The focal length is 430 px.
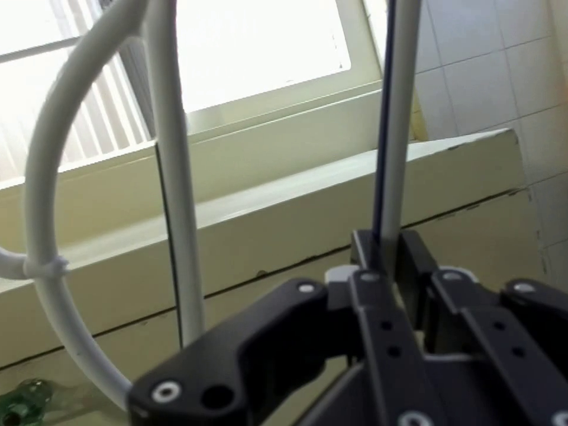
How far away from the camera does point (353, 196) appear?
0.31 m

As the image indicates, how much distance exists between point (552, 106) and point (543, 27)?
12.2 cm

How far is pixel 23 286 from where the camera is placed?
27.8 cm

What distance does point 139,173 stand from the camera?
0.59m

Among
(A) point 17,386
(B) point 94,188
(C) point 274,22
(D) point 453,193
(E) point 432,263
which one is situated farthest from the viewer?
(C) point 274,22

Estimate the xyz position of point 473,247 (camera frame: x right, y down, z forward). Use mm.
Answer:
(146, 26, 327)

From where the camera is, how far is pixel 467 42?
0.64 meters

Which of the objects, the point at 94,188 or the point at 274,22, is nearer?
the point at 94,188

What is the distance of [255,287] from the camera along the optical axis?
0.30 m

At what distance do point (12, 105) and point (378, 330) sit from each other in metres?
0.62

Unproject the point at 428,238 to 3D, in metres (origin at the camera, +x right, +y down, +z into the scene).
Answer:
(0.108, 0.019, 0.320)

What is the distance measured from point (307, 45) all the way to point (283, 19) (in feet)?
0.17

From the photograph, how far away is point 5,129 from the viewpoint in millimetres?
576

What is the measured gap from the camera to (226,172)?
0.61 metres

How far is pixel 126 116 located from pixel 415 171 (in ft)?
1.39

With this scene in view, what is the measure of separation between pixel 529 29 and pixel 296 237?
594 mm

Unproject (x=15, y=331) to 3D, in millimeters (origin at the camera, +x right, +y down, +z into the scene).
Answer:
(-168, 74, 279)

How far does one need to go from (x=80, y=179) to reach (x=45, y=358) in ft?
1.14

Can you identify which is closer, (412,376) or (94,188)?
(412,376)

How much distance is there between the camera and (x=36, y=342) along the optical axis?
282 millimetres

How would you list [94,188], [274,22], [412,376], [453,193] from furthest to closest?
[274,22] > [94,188] > [453,193] > [412,376]

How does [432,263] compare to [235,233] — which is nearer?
[432,263]

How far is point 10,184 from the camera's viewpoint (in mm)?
567
